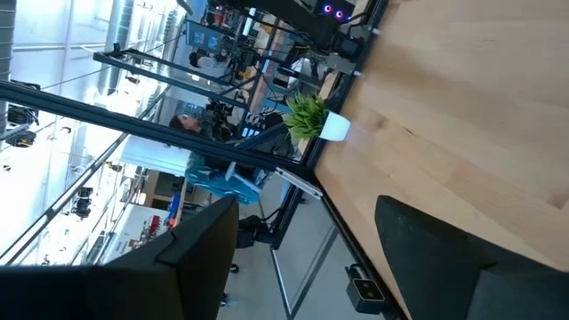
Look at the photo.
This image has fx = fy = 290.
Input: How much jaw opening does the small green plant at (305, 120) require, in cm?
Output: Probably around 9.1 centimeters.
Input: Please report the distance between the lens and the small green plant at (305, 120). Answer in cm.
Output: It's about 67.8 centimeters away.
